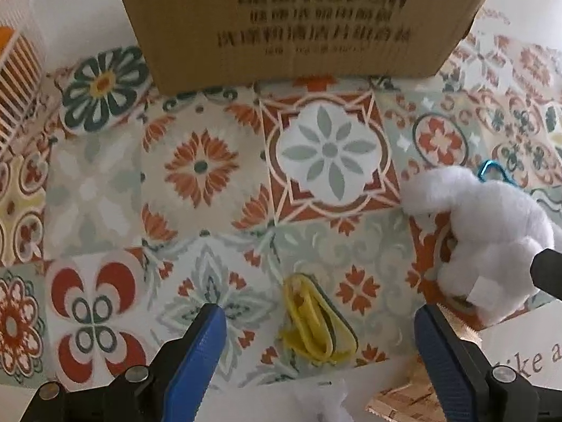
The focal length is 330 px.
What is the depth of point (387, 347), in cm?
20.3
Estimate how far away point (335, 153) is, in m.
0.232
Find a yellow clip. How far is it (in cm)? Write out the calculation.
Location: (313, 329)
Edges: (282, 290), (339, 364)
Apparent size = sqrt((339 - 282)^2 + (364 - 290)^2) = 93 px
Physical size: about 5.6 cm
Distance from the camera = focal length * physical size / apparent size = 330 * 5.6 / 93 = 19.9 cm
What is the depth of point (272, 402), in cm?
18.6
